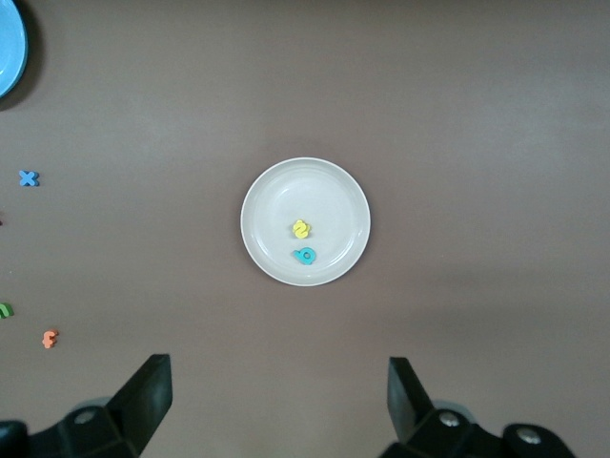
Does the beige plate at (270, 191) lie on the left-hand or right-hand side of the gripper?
Left.
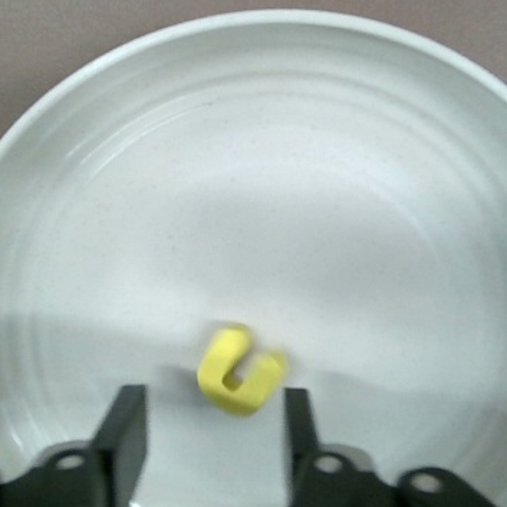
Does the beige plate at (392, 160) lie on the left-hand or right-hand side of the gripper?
Right.
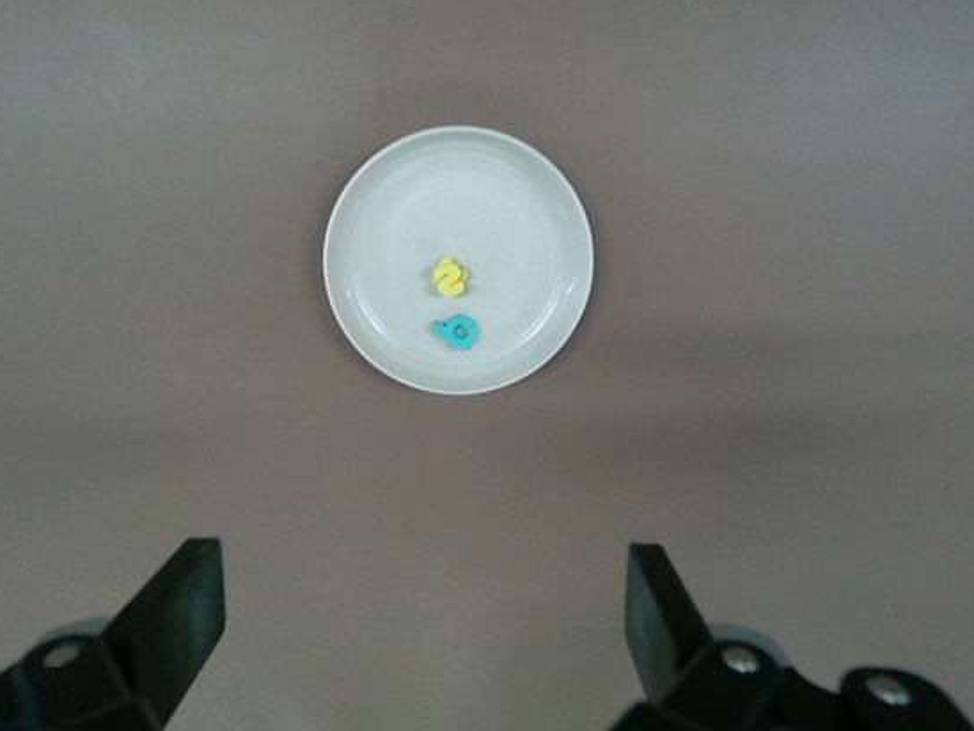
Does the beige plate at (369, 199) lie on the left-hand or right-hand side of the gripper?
Left.
